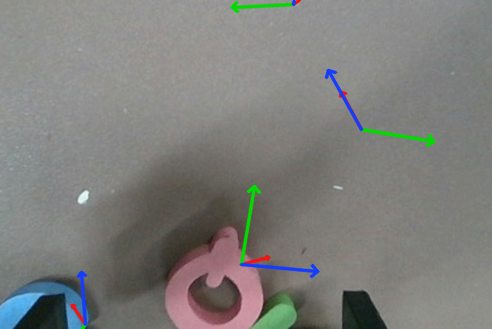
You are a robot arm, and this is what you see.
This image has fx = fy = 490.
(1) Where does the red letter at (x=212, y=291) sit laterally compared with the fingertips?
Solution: right by 0.2cm
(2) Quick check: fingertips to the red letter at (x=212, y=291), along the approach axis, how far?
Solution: 0.8cm
